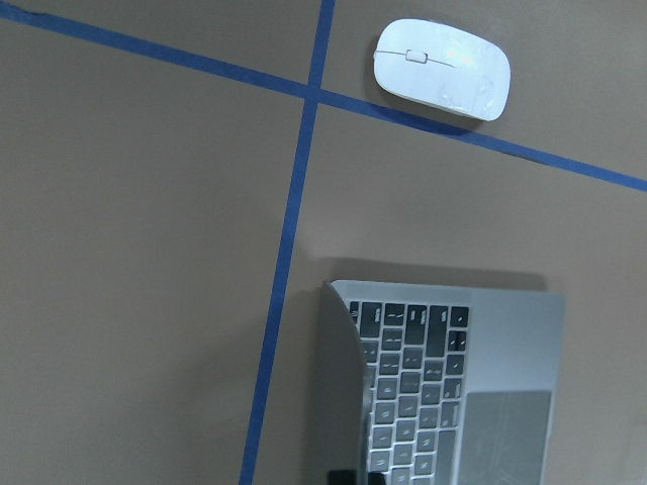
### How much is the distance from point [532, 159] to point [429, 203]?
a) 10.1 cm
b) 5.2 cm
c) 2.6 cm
a

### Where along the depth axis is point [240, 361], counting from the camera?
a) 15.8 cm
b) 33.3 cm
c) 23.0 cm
b

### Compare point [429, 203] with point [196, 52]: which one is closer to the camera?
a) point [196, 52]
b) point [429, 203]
a

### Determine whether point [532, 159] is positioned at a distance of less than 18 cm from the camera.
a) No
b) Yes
a

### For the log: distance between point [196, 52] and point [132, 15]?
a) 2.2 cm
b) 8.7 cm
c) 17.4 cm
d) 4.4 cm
d

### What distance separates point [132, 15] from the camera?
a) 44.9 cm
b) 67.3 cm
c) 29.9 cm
c

